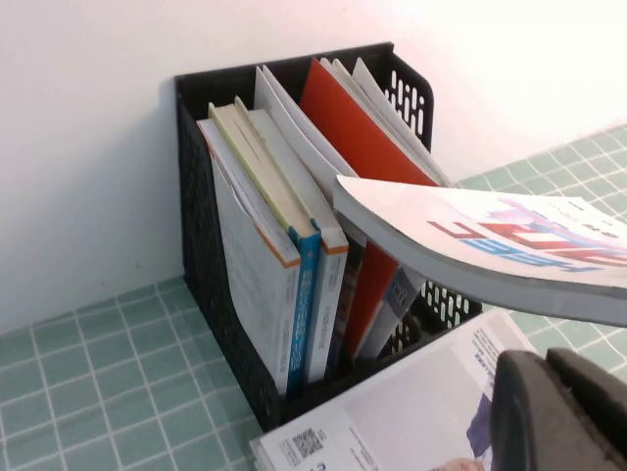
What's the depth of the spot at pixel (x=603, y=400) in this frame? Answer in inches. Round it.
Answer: 4
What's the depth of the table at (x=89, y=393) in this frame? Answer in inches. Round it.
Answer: 25
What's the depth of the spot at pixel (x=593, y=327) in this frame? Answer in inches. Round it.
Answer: 30
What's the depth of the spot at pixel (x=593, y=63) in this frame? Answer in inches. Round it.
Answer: 36
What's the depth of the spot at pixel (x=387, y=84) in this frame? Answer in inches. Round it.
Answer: 26
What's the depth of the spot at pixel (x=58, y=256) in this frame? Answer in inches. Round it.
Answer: 25
